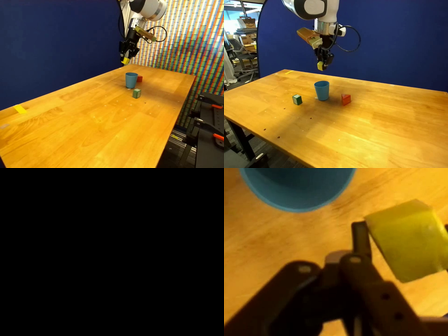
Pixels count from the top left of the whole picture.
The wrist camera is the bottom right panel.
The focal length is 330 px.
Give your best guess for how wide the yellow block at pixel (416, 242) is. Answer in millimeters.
around 31 mm

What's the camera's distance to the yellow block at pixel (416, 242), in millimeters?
around 150 mm

